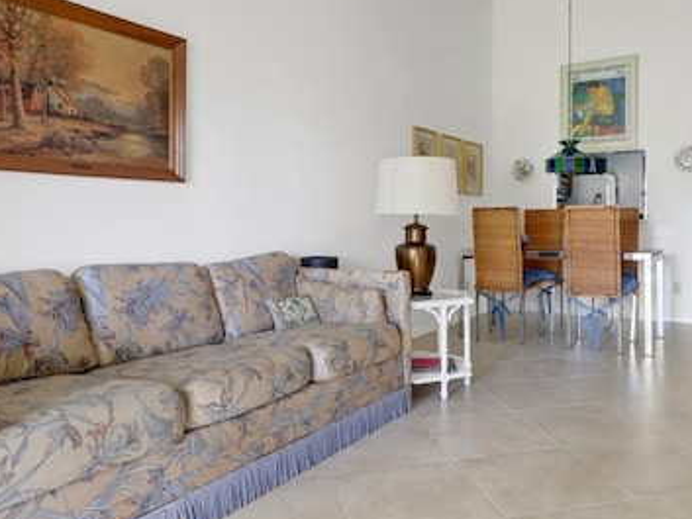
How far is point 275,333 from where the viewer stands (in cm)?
286

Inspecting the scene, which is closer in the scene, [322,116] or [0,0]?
[0,0]

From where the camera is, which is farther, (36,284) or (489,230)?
(489,230)

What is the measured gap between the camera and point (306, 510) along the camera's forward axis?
82.4 inches

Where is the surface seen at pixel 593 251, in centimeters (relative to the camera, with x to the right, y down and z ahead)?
(180, -6, 416)

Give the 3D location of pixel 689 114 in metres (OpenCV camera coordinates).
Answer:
(3.14, -1.33, 5.09)

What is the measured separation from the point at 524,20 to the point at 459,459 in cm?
491

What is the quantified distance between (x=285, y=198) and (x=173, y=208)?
0.81 meters

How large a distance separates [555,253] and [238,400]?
10.8ft

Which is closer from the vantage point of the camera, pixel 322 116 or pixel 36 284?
pixel 36 284

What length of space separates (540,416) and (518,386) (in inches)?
20.7

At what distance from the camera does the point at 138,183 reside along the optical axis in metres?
3.01

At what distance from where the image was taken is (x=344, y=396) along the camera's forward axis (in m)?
2.64

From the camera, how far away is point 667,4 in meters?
5.07

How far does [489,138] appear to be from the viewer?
6064mm

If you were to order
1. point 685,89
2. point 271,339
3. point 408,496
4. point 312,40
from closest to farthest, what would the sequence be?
point 408,496
point 271,339
point 312,40
point 685,89

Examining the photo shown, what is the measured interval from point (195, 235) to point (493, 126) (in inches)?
154

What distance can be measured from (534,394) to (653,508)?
4.36 feet

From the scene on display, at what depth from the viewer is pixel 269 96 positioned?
3.66m

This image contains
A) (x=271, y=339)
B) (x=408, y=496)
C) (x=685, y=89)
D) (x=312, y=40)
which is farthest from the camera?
(x=685, y=89)

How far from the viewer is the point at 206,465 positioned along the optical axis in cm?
203

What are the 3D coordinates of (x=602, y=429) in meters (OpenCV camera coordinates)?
(1.20, 0.79, 2.70)

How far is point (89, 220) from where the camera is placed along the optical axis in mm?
2834
